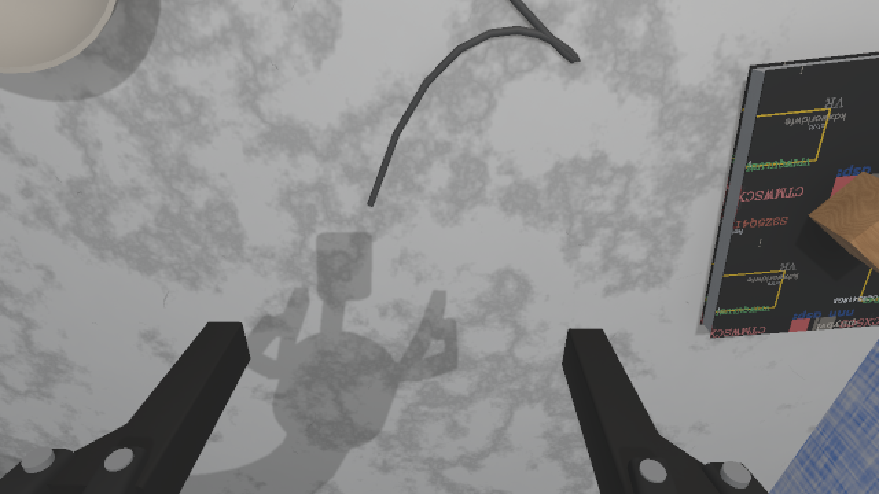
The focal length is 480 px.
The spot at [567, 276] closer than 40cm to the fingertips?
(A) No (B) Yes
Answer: (B) Yes
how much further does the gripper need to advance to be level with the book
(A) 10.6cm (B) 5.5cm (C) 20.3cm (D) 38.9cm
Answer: (C) 20.3cm
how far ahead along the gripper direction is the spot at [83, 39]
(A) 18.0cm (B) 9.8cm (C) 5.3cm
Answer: (A) 18.0cm
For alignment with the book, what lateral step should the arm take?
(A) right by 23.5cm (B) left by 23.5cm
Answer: (A) right by 23.5cm
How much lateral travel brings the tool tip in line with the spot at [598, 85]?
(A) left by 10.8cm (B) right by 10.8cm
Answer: (B) right by 10.8cm
